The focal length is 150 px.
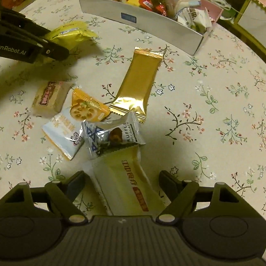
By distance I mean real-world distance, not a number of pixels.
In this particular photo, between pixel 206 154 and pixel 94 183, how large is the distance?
0.431 ft

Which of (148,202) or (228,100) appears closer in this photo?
(148,202)

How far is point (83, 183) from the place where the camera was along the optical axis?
127mm

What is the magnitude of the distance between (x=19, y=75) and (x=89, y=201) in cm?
22.2

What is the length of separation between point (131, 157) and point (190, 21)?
229 mm

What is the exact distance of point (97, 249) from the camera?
38 mm

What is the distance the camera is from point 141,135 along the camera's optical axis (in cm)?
16.4

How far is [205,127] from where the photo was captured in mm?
176

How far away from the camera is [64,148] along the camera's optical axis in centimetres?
14.8

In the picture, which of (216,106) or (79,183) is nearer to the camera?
(79,183)

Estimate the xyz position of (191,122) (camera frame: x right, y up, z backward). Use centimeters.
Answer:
(7.2, 1.3, -17.7)

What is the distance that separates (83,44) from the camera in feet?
0.672

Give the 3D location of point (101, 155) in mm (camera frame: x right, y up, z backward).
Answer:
(-32, -22, -148)

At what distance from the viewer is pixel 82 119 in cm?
15.3

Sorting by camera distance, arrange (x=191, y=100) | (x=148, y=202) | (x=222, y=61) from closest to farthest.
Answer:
(x=148, y=202) < (x=191, y=100) < (x=222, y=61)

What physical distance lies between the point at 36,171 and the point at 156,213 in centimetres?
14.2

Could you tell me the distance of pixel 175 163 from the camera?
6.39 inches
